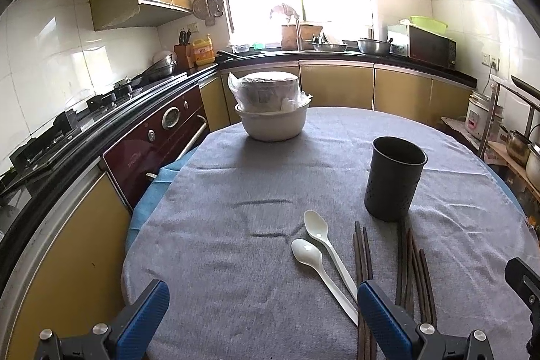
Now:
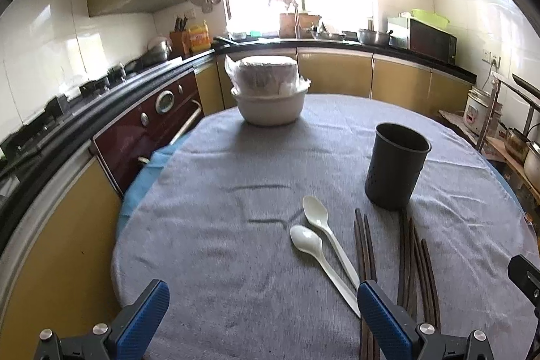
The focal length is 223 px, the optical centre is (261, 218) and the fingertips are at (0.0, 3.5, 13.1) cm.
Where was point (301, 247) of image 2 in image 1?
[302, 260]
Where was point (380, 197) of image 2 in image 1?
[378, 209]
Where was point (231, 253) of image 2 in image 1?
[236, 266]
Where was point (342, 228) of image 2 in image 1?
[341, 241]
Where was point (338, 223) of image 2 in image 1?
[338, 236]
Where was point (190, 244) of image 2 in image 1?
[197, 257]
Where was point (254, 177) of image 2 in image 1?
[258, 192]
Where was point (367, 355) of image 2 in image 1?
[364, 359]
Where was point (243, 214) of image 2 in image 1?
[247, 228]
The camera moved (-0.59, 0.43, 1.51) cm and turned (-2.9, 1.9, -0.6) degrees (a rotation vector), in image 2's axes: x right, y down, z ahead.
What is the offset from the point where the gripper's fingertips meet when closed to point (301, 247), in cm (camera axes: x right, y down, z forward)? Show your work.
Same point in image 1: (302, 260)
Lens distortion: small
Without the rotation = (302, 260) rotated by (2.9, -1.9, 0.6) degrees = (294, 249)
Disparity in x = 294 - 301 = -7 px, too small to triangulate
Estimated depth ≈ 25.0 cm
Right of the camera = (x - centre x) * depth / focal length = (301 - 261) * 25.0 / 223 = 4.5 cm
Down from the camera = (y - centre y) * depth / focal length = (247 - 218) * 25.0 / 223 = 3.3 cm
From the fingertips = (right, down, depth) - fingertips = (4.5, 3.3, 25.0) - (0.0, 3.5, 13.1) = (4.5, -0.2, 11.9) cm
Between the fingers? no
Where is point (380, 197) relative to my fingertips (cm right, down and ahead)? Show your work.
Same point in image 1: (378, 209)
Lens distortion: large, but it has little effect on this depth
Without the rotation = (378, 209) rotated by (2.9, -1.9, 0.6) degrees = (369, 199)
Disparity in x = 369 - 380 = -11 px
Pixels from centre = 369 - 261 = 108 px
Depth = (focal length * move right - pixels from centre * move ahead) / disparity = (223 * (-0.59) - 108 * 1.51) / (-11) = (-131.57 - 163.08) / (-11) = -294.65 / (-11) = 26.8 cm
Right of the camera ≈ 16.1 cm
Down from the camera ≈ -2.8 cm
From the fingertips = (right, down, depth) - fingertips = (16.1, -2.8, 26.8) - (0.0, 3.5, 13.1) = (16.1, -6.3, 13.7) cm
Between the fingers? no
